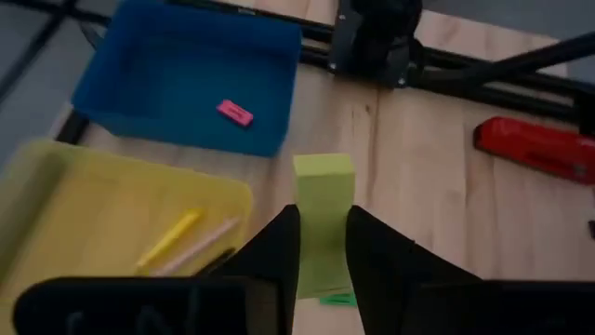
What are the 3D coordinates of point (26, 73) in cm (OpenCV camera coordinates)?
(-127.1, -44.9, 138.8)

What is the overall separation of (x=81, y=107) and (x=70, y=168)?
3.17 inches

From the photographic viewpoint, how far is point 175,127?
35.9 cm

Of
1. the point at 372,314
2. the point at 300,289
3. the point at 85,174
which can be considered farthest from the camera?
the point at 85,174

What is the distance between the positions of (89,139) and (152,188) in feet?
0.379

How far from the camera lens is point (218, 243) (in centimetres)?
35.6

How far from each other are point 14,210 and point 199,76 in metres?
0.272

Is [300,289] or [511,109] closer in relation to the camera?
[300,289]

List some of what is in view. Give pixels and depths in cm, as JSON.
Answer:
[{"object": "yellow-green eraser", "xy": [323, 200], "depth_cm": 9.9}, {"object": "yellow bin", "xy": [112, 214], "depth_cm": 35.8}]

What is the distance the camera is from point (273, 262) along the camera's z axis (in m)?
0.065

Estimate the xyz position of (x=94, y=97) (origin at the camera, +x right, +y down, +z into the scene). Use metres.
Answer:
(-0.257, -0.092, 0.373)

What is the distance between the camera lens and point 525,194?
1.403 feet

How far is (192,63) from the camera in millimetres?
456

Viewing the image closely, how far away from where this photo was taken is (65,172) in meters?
0.364

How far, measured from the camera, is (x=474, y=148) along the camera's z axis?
0.451 metres

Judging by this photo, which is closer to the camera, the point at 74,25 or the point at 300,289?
the point at 300,289

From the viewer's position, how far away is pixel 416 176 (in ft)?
1.384

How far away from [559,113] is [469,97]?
5.47 inches
